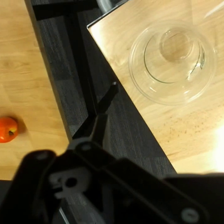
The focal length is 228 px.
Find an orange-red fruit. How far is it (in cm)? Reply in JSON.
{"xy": [3, 130], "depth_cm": 64.3}
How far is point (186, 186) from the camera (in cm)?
8.7
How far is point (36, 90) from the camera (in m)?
0.625
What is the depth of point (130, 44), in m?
0.360
